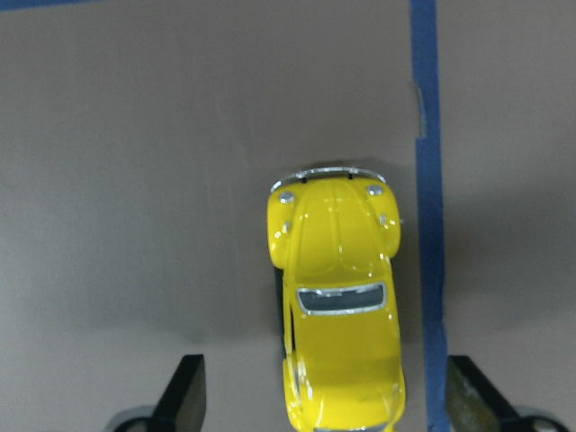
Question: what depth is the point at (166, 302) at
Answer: approx. 0.173 m

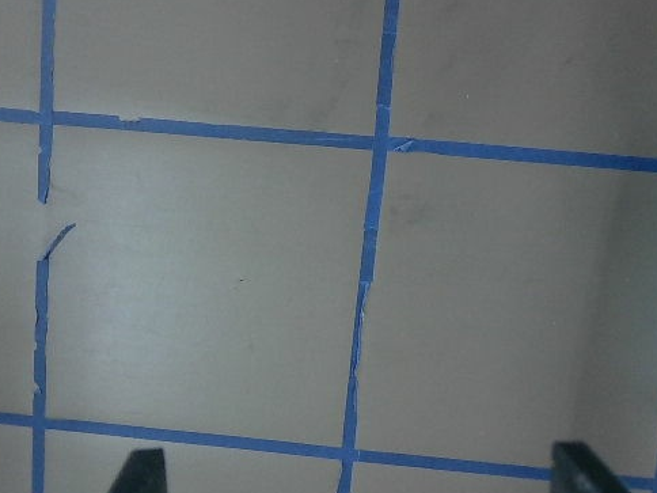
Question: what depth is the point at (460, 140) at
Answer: approx. 0.451 m

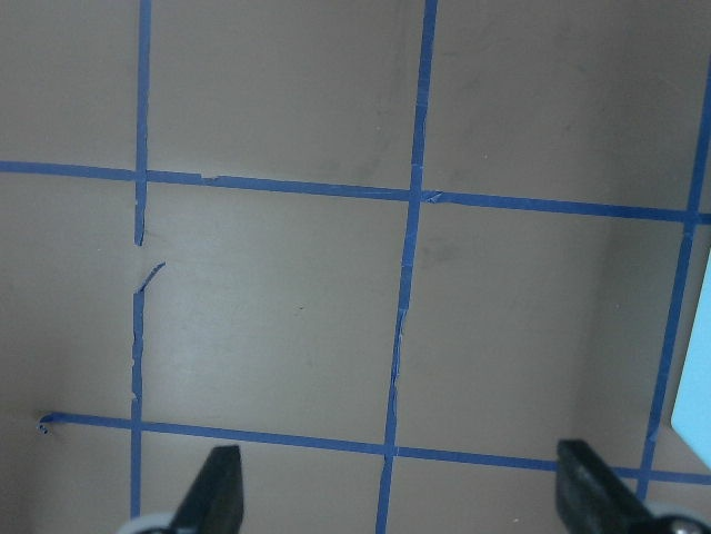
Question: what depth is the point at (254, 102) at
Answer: approx. 0.450 m

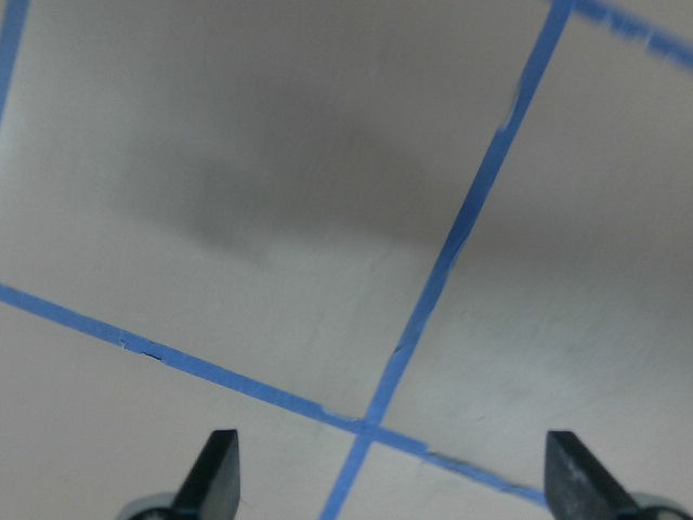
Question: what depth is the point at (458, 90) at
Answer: approx. 0.275 m

